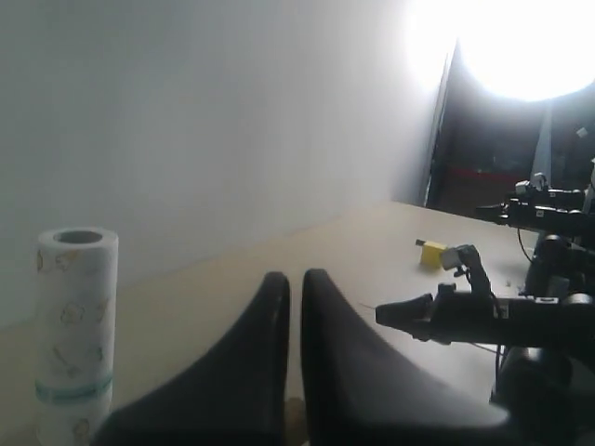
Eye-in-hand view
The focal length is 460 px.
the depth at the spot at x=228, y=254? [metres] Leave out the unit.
1.186
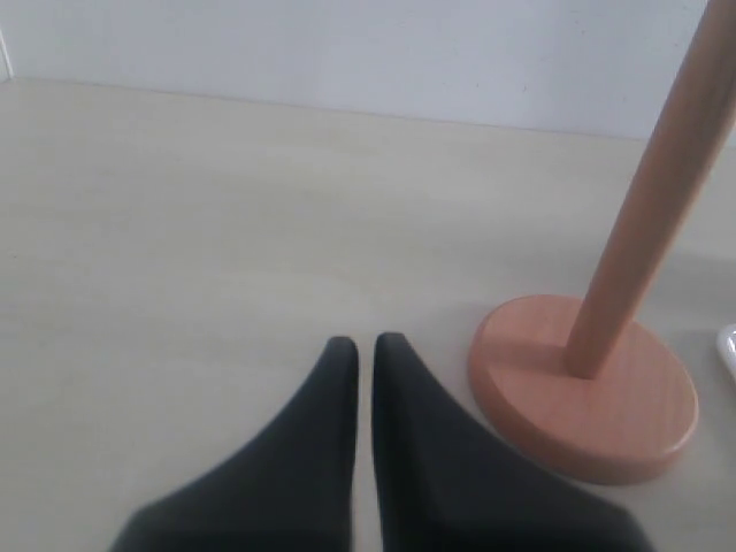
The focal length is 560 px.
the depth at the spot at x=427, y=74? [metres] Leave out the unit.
0.642
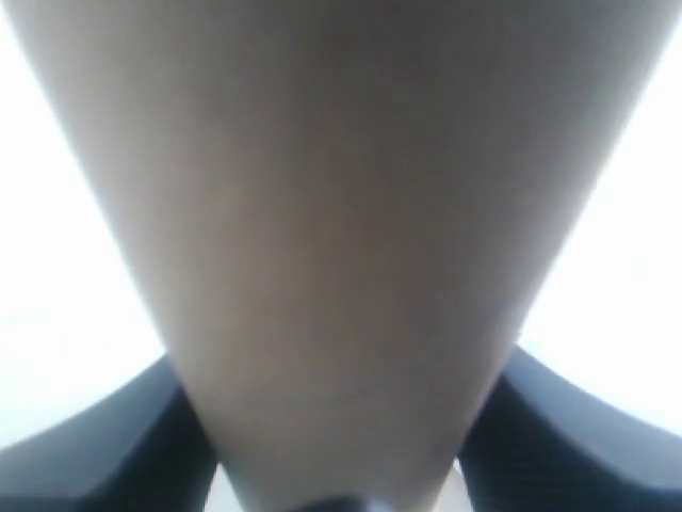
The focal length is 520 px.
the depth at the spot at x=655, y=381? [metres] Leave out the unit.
0.391
